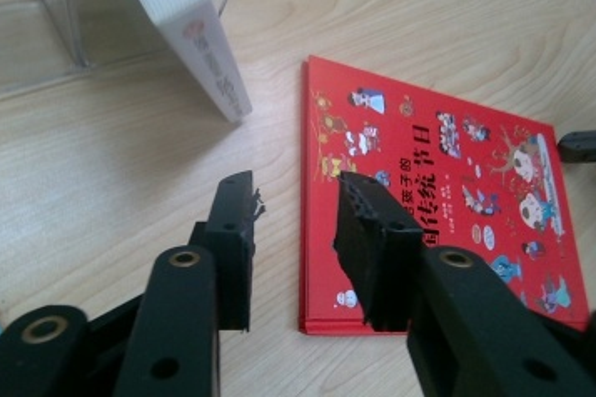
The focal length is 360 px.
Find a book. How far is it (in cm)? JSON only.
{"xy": [186, 19], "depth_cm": 9.2}
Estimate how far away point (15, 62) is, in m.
0.18
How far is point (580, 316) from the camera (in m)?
0.28
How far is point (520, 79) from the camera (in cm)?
33.9
